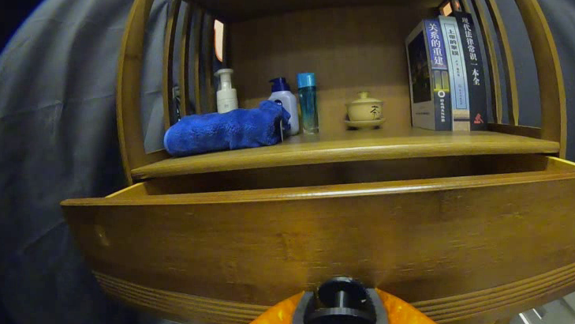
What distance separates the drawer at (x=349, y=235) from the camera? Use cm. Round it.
13 centimeters
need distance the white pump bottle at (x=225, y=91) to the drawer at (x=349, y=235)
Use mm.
497 millimeters
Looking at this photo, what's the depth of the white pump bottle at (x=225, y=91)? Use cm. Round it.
54 centimeters
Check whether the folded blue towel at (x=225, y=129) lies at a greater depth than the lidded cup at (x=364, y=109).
No
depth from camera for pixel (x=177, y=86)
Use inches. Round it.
16 inches
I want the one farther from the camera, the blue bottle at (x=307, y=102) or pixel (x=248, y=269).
The blue bottle at (x=307, y=102)
